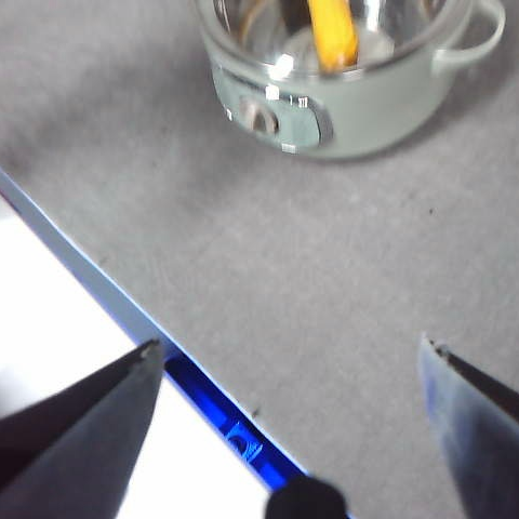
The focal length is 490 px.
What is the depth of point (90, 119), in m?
0.550
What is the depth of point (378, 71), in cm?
37.2
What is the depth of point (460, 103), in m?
0.502
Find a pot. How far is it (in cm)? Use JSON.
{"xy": [345, 102], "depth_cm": 39.3}
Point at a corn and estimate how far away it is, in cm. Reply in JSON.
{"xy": [332, 31], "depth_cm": 44.1}
